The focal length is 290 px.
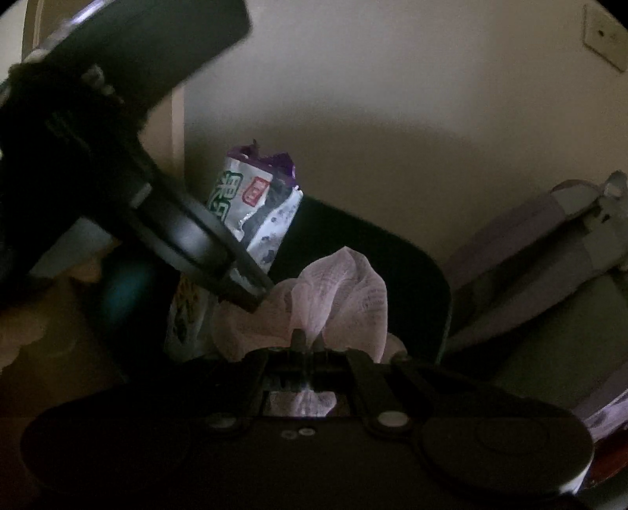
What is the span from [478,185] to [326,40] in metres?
0.317

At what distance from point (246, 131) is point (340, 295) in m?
0.466

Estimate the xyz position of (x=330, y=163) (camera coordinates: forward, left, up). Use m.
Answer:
(0.459, -0.030, 0.173)

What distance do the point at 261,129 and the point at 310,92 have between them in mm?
121

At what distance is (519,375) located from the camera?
0.191 m

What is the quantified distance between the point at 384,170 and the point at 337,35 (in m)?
0.230

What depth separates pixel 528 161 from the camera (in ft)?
0.990

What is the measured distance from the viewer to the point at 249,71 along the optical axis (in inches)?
16.78

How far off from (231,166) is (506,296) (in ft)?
0.955

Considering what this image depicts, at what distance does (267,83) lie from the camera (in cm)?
42.7

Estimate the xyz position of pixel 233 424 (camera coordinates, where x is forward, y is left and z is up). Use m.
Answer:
(0.053, 0.017, -0.033)

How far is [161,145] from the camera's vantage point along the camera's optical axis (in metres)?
0.491

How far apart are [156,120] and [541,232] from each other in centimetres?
63.3

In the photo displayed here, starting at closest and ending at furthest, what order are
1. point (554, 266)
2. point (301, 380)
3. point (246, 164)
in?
point (301, 380), point (246, 164), point (554, 266)

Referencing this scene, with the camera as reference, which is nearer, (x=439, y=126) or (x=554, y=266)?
(x=554, y=266)

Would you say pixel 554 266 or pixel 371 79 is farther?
pixel 371 79

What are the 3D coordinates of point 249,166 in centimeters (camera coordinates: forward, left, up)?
(16.8, 3.8, 6.2)

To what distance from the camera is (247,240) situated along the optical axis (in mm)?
177

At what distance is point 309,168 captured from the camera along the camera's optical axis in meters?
0.483

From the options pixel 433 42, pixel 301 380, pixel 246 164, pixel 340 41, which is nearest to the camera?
pixel 301 380

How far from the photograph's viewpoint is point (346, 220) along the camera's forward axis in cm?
25.4

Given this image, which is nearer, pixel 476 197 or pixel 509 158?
pixel 509 158

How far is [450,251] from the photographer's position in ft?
1.419
